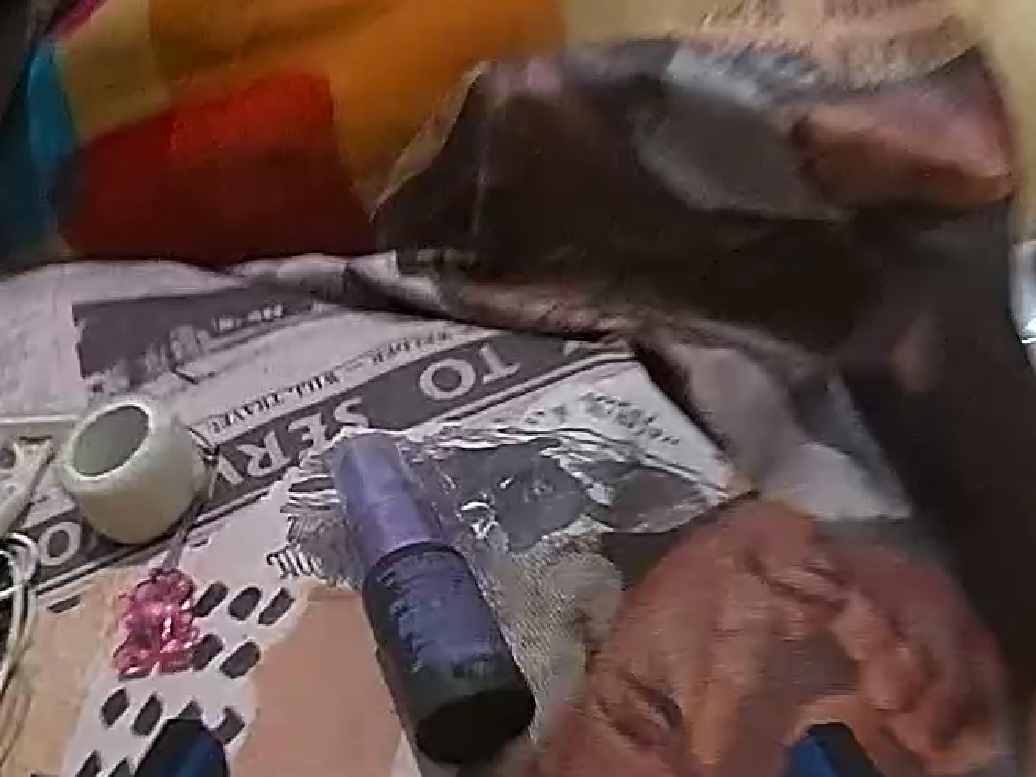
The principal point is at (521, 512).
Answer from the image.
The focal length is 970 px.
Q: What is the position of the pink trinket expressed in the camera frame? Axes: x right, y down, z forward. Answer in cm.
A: (-8.6, 3.2, 23.5)
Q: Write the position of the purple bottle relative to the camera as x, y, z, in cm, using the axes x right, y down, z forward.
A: (-1.1, 2.2, 19.8)
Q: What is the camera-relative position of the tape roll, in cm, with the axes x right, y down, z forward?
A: (-9.6, -1.0, 24.1)
